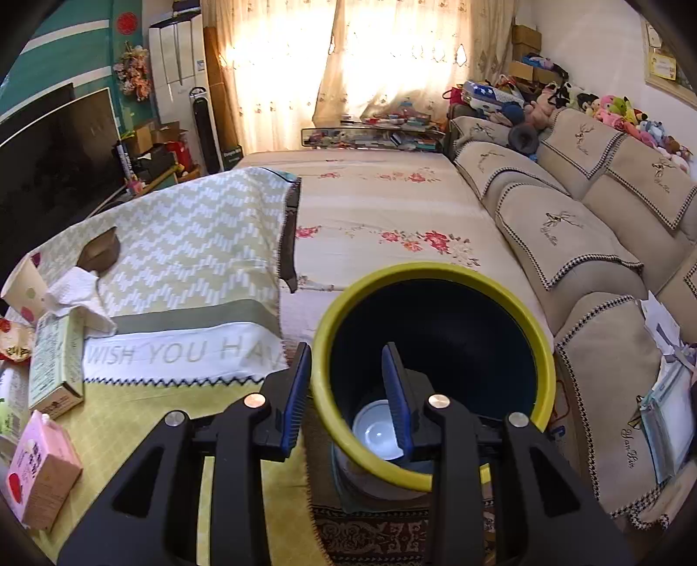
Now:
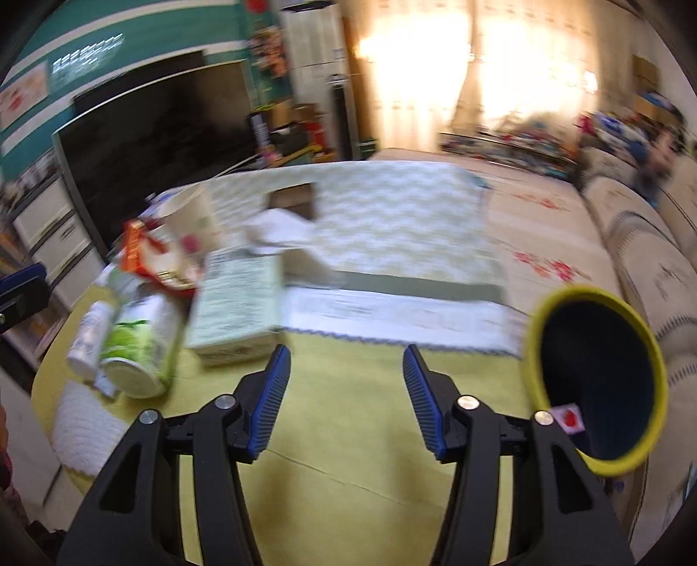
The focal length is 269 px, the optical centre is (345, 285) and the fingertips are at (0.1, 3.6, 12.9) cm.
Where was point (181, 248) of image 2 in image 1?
[21, 321]
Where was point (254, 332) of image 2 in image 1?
[52, 389]
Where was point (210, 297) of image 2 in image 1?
[35, 363]
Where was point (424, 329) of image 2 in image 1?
[171, 364]
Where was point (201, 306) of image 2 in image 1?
[32, 372]
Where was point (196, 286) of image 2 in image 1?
[30, 354]
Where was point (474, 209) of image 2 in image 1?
[252, 215]
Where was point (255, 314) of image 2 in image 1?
[53, 373]
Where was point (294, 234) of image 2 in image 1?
[81, 291]
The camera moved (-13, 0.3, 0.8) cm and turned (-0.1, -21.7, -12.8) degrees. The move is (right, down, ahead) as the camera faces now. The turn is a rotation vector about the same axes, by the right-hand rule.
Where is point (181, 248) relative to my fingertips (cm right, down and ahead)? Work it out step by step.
In image 1: (21, 321)
Lens distortion: too large to triangulate
Depth: about 24.4 cm
Right of the camera: about -17.4 cm
Down from the camera: about -3.8 cm
From the fingertips = (right, down, depth) - fingertips = (-17.4, -3.8, 24.4) - (0.1, 3.6, 12.9) = (-17.5, -7.4, 11.5) cm
Between the fingers? no
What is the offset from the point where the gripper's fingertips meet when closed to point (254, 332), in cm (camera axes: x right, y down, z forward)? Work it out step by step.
In image 1: (52, 389)
Lens distortion: too large to triangulate
Depth: about 17.0 cm
Right of the camera: about -6.1 cm
Down from the camera: about 3.2 cm
From the fingertips = (right, down, depth) - fingertips = (-6.1, 3.2, 17.0) - (0.1, 3.6, 12.9) = (-6.2, -0.4, 4.1) cm
Between the fingers? no
